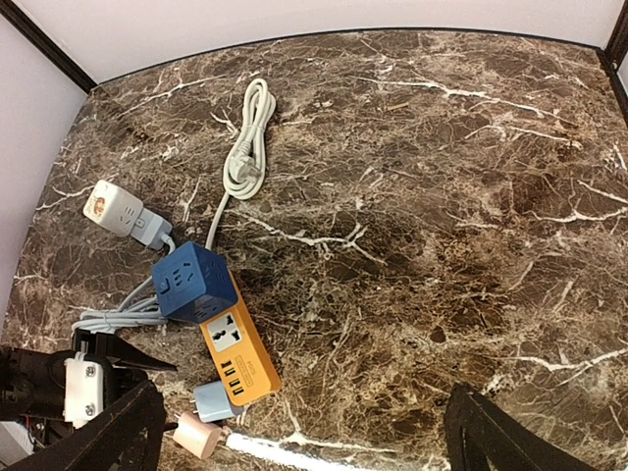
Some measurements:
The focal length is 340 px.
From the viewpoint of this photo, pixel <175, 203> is 46 cm away.
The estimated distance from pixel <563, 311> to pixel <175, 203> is 51 cm.
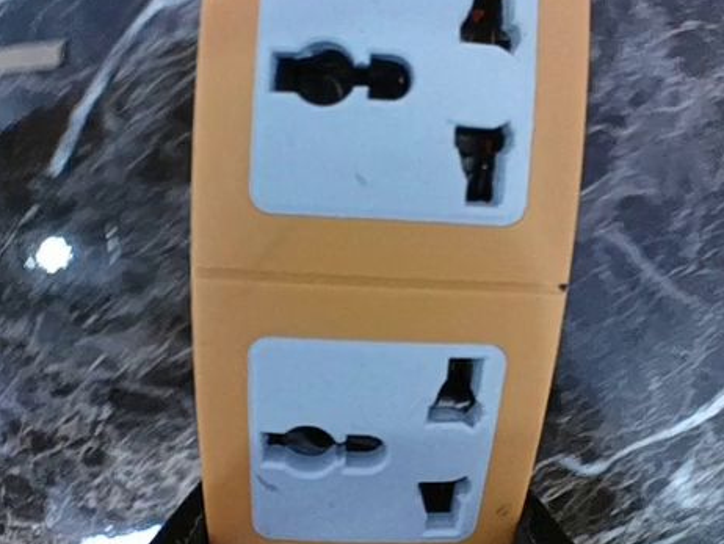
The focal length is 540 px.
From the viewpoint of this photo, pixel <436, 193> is 6 cm away.
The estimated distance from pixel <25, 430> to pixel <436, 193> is 11 cm.
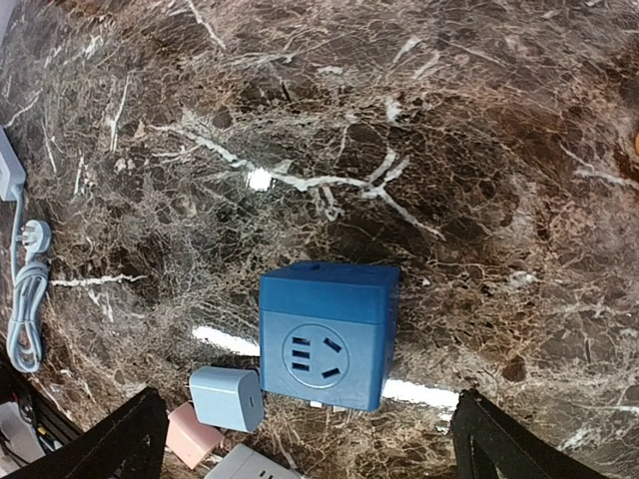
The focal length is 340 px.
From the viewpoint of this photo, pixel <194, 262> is 24 cm away.
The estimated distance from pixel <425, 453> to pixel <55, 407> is 47 cm.
